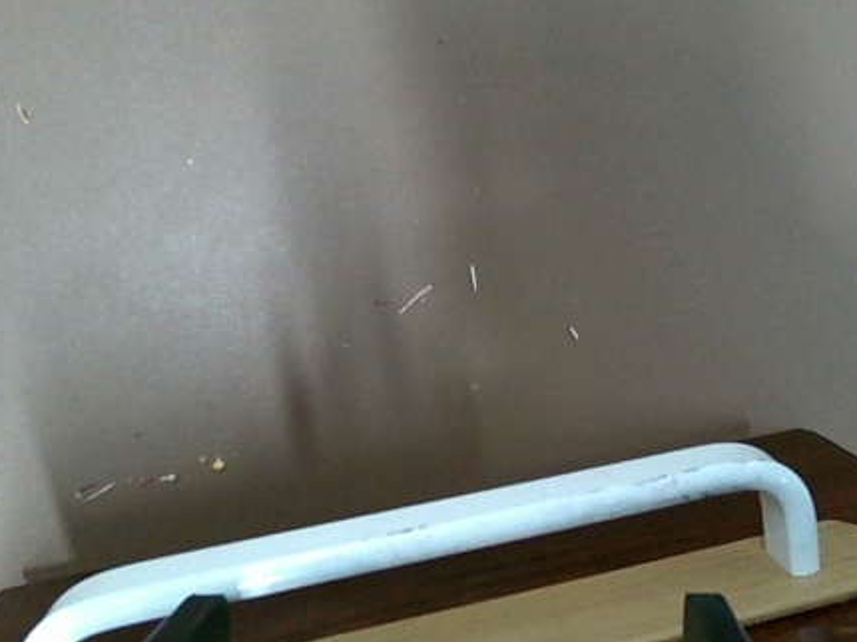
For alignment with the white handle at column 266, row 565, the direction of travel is left.
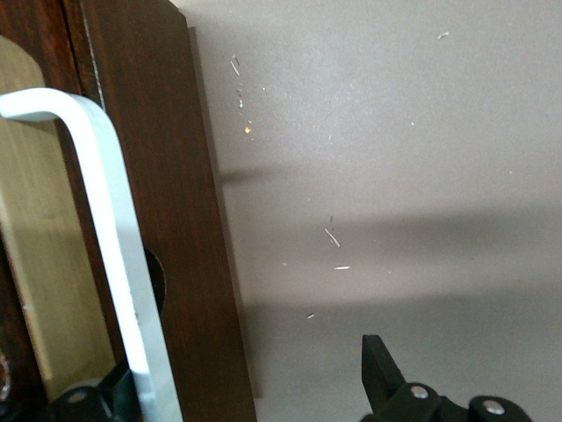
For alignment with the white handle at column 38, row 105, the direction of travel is left.
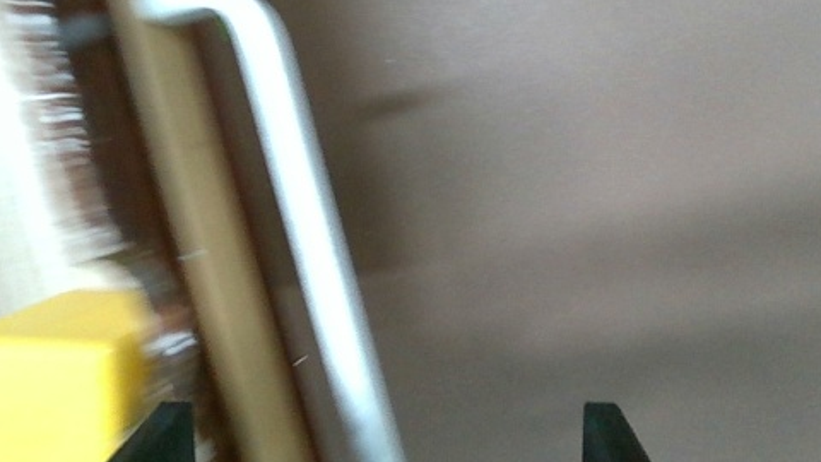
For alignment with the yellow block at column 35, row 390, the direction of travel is left.
